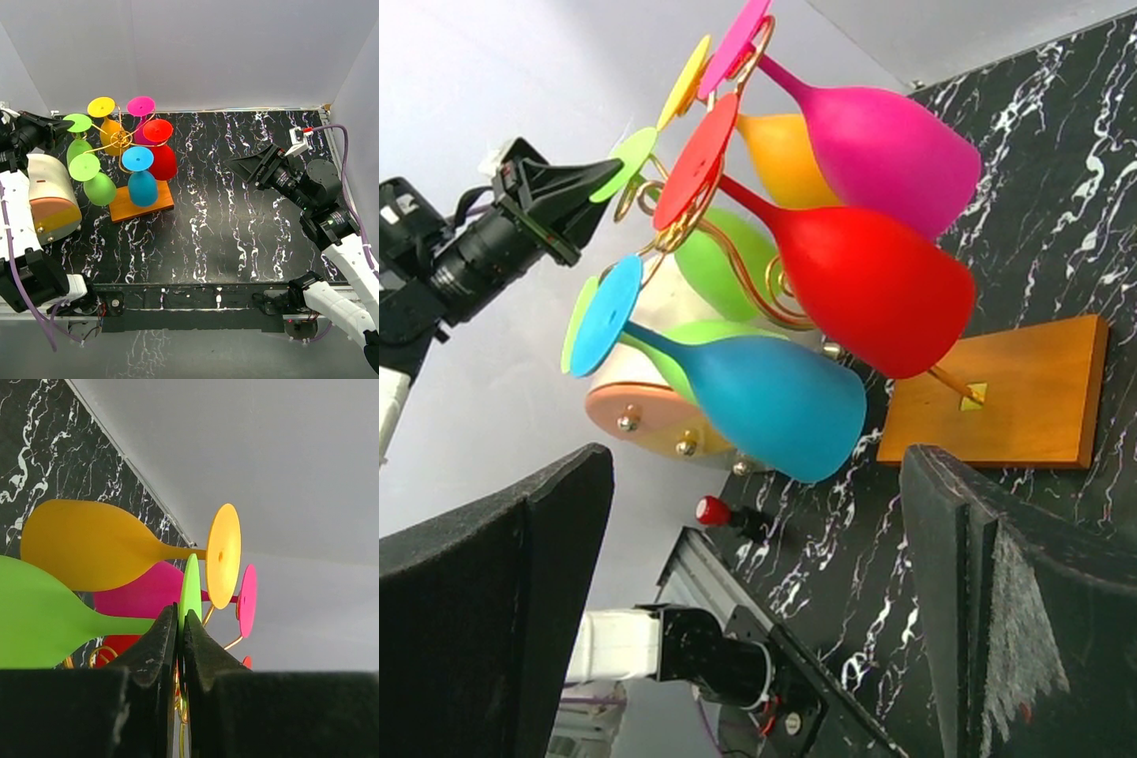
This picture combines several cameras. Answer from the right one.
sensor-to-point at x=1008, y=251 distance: 0.594 meters
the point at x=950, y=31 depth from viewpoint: 0.769 meters
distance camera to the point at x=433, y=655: 0.072 meters
